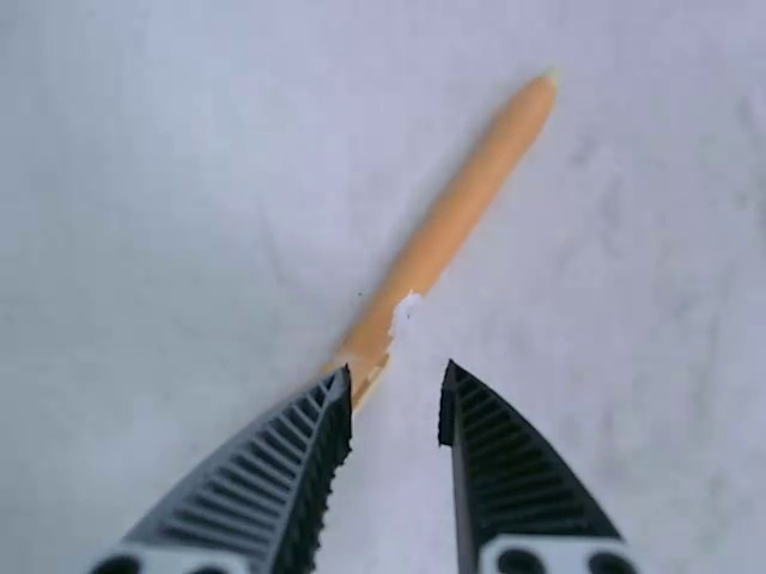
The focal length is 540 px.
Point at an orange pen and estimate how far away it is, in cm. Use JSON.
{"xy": [468, 209], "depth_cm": 14.5}
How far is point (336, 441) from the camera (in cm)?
11.8
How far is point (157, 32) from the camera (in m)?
0.146
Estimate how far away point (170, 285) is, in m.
0.150
